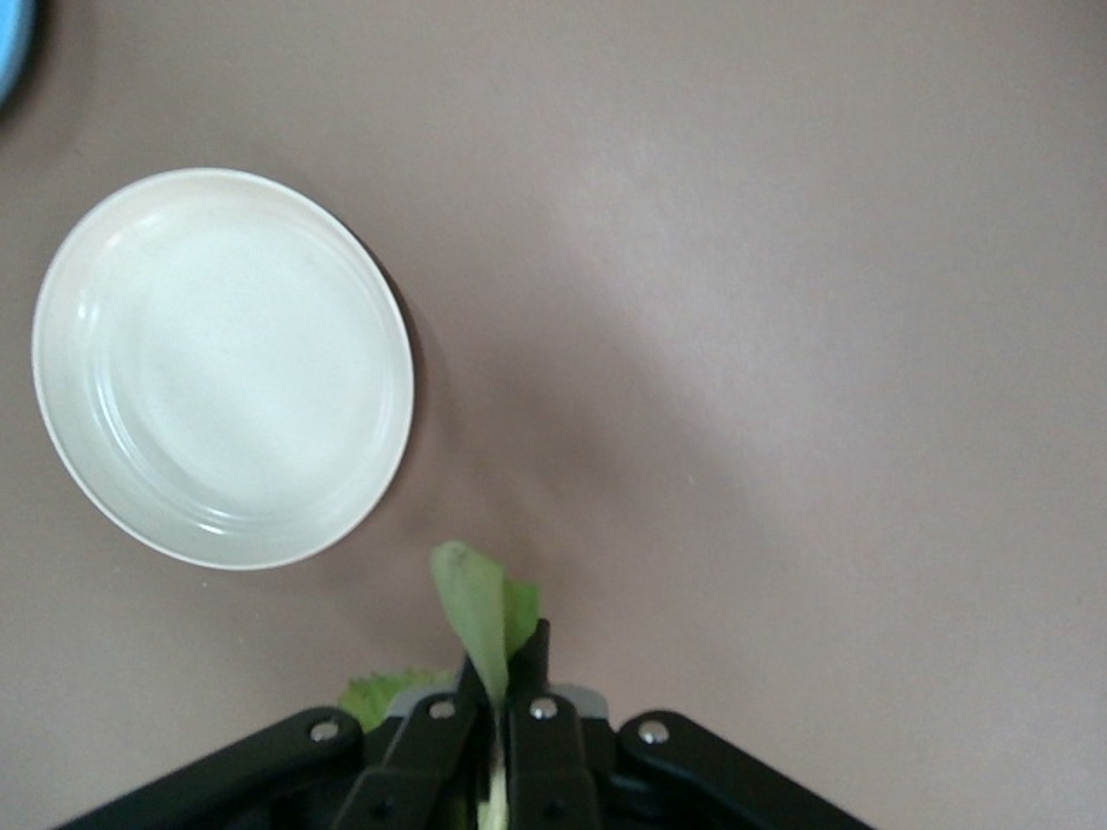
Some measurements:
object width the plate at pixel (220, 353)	0.198 m
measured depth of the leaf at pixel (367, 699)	0.167 m
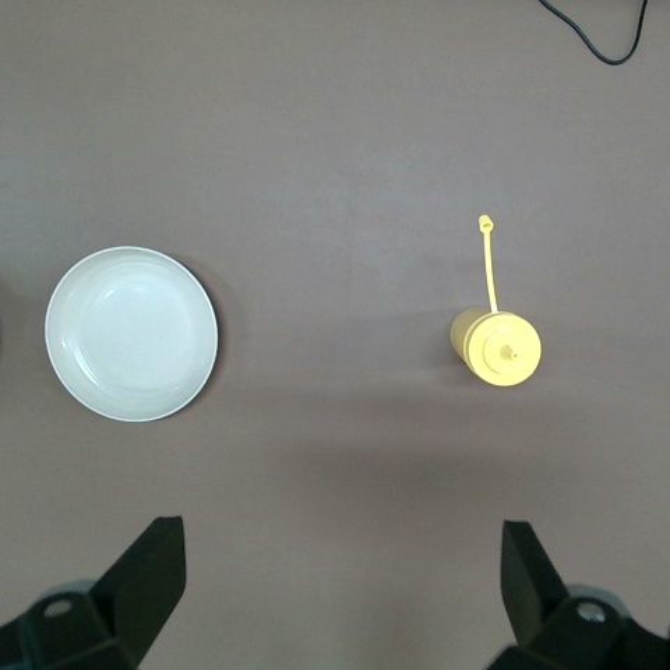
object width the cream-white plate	0.196 m
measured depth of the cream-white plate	0.622 m
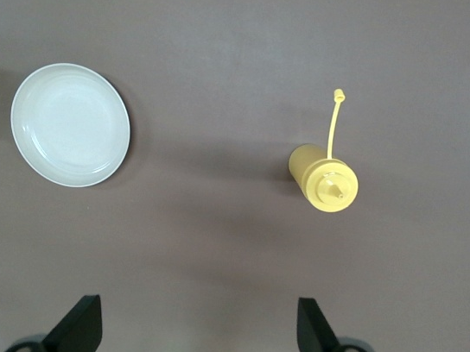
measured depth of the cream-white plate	0.550 m
